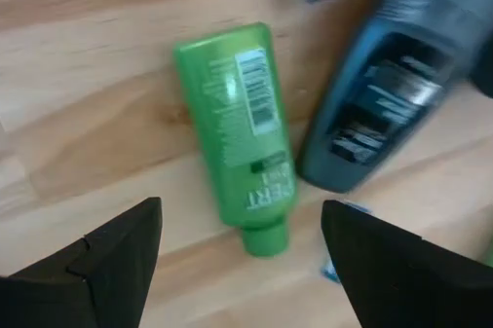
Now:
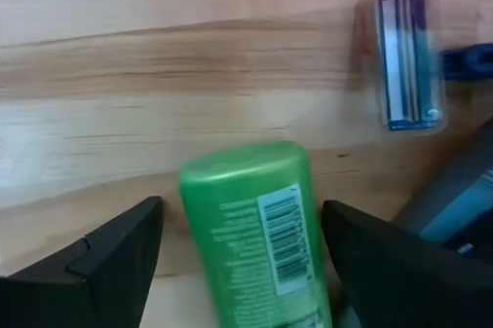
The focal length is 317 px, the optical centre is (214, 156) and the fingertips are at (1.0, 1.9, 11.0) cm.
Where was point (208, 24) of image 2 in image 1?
out of view
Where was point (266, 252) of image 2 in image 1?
[243, 100]
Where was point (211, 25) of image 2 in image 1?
out of view
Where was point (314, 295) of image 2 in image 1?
[280, 138]
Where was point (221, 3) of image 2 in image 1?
out of view
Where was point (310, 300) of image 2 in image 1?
[278, 141]
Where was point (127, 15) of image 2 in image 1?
out of view
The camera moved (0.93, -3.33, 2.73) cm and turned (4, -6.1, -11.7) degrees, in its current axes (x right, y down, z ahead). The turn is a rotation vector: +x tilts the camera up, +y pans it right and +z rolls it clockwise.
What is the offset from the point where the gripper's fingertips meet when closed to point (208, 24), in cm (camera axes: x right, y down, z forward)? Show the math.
Same point in image 1: out of view, so can't triangulate
Estimated depth ≈ 9.3 cm
Right of the camera = (x - centre x) * depth / focal length = (208 - 214) * 9.3 / 317 = -0.2 cm
Down from the camera = (y - centre y) * depth / focal length = (24 - 156) * 9.3 / 317 = -3.9 cm
Offset = (right, down, depth) - fingertips = (-0.2, -3.9, 9.3) - (1.0, 1.9, 11.0) = (-1.2, -5.8, -1.7) cm
Between the fingers? no
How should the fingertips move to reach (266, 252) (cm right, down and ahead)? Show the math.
Same point in image 1: (243, 100)
Lens distortion: small
With the camera's turn undone = (243, 100) rotated by (-4, 6.1, 11.7) degrees = (286, 132)
Shift in y = 132 - 252 = -120 px
Pixels from centre = 132 - 156 = -24 px
Depth = (focal length * move down - pixels from centre * move ahead) / shift = (317 * (-3.33) - (-24) * 2.73) / (-120) = (-1055.61 - (-65.52)) / (-120) = -990.09 / (-120) = 8.3 cm
Right of the camera = (x - centre x) * depth / focal length = (266 - 214) * 8.3 / 317 = 1.4 cm
Down from the camera = (y - centre y) * depth / focal length = (252 - 156) * 8.3 / 317 = 2.5 cm
Offset = (right, down, depth) - fingertips = (1.4, 2.5, 8.3) - (1.0, 1.9, 11.0) = (0.4, 0.6, -2.7) cm
Between the fingers? maybe
